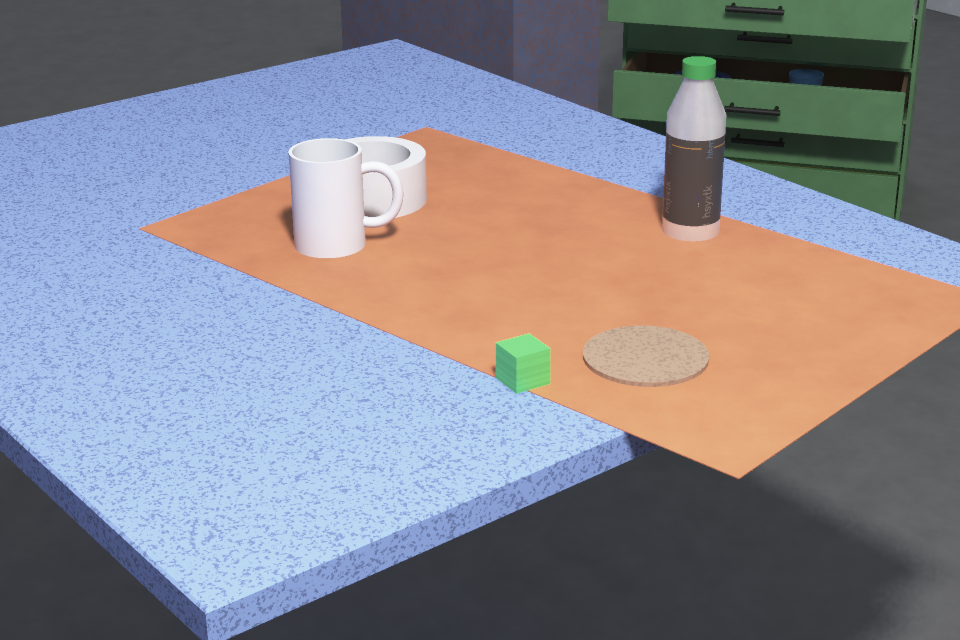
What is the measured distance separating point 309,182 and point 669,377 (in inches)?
15.53

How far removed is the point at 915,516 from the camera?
2.287 m

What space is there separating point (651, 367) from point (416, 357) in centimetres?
18.8

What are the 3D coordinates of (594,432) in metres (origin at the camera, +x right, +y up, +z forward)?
(0.084, -0.083, 1.198)

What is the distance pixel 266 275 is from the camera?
1456mm

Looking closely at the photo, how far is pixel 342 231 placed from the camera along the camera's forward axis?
148.1 cm

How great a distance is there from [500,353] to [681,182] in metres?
0.329

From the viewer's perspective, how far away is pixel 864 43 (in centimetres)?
310.7

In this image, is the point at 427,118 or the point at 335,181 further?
the point at 427,118

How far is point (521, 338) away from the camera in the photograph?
126.8 centimetres

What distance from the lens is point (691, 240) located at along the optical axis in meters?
1.517

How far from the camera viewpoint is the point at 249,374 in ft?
4.219

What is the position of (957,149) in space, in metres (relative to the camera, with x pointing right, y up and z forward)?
(1.065, 0.380, 3.639)

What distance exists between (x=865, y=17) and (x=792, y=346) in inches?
68.22

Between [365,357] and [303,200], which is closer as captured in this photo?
[365,357]

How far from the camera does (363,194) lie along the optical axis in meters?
1.560
